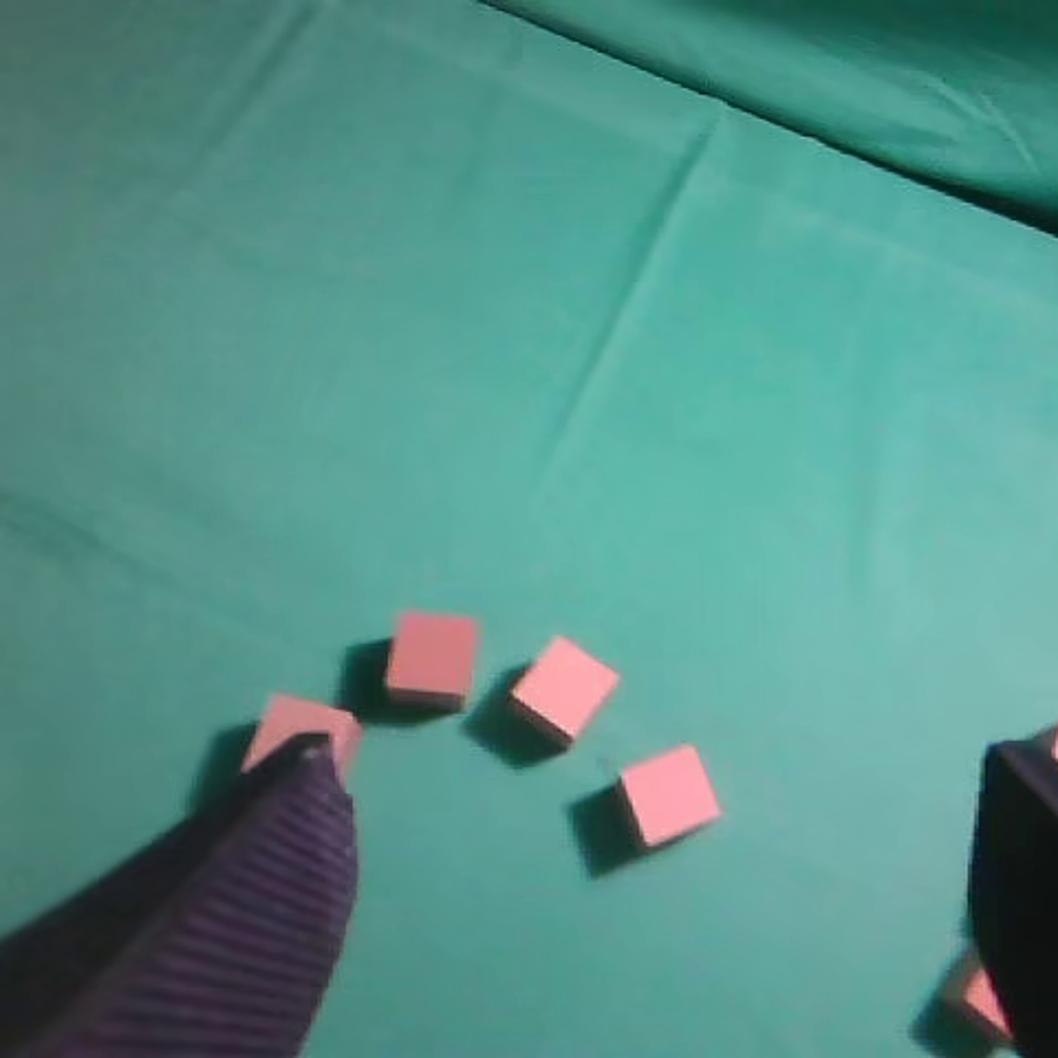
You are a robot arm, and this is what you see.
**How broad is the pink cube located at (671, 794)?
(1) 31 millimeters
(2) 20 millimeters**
1

